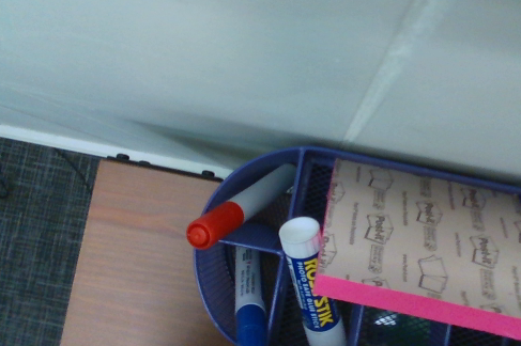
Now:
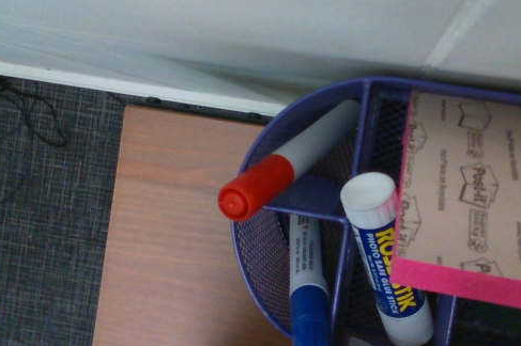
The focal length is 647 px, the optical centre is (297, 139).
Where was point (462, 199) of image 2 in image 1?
[367, 237]
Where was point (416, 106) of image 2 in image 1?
[338, 170]
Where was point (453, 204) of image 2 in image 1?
[360, 240]
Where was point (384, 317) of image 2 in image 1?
[308, 332]
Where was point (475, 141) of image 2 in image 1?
[379, 197]
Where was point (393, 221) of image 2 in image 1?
[317, 253]
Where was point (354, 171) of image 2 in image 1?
[290, 216]
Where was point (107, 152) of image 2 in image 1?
[49, 205]
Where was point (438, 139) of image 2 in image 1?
[352, 194]
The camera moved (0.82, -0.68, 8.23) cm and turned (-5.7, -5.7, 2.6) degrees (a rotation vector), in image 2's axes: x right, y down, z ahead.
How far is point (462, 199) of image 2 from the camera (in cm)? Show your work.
Same point in image 1: (367, 237)
Lens distortion: small
Corrected for the turn = (367, 237) rotated by (5.7, 5.7, -2.6) degrees = (435, 168)
Disparity in y = 168 − 199 = -31 px
Pixels from centre = 168 − 139 = 29 px
Depth = (focal length × move down − pixels from centre × move ahead) ÷ disparity = (647 × (-0.68) − 29 × 8.23) ÷ (-31) = (-439.96 − 238.67) ÷ (-31) = -678.63 ÷ (-31) = 21.9 cm
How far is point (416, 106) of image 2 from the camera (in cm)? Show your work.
Same point in image 1: (338, 170)
Lens distortion: small
Corrected for the turn = (338, 170) rotated by (5.7, 5.7, -2.6) degrees = (403, 102)
Disparity in x = 403 − 416 = -13 px
Pixels from centre = 403 − 297 = 106 px
Depth = (focal length × move right − pixels from centre × move ahead) ÷ disparity = (647 × 0.82 − 106 × 8.23) ÷ (-13) = (530.54 − 872.38) ÷ (-13) = -341.84 ÷ (-13) = 26.3 cm
